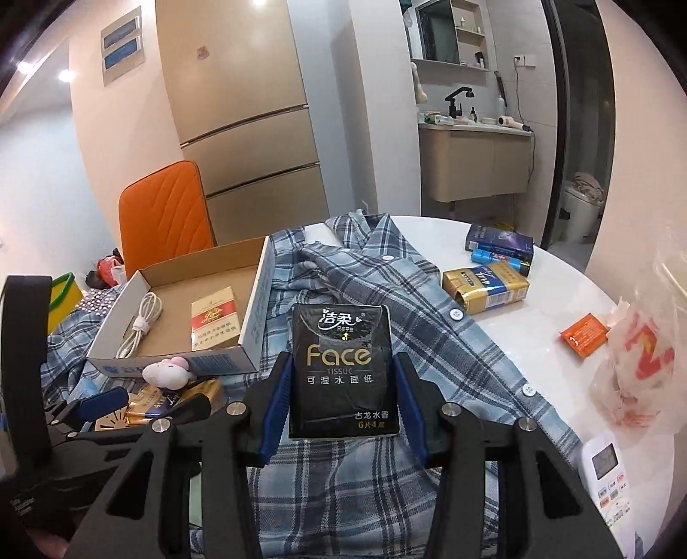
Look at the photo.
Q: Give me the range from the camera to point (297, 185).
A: 99.3 centimetres
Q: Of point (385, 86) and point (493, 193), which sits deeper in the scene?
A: point (493, 193)
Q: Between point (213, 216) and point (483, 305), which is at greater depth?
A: point (213, 216)
